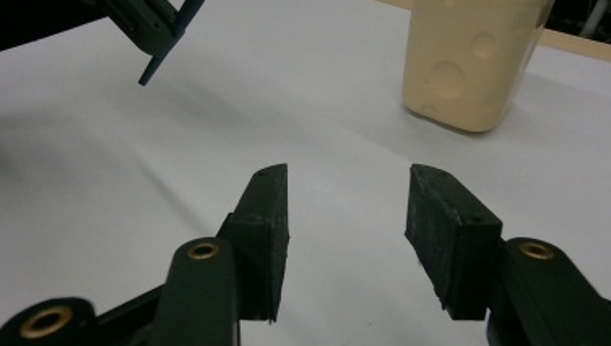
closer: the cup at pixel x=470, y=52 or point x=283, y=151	the cup at pixel x=470, y=52
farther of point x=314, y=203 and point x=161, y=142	point x=161, y=142
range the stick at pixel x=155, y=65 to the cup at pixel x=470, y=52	20.8 cm
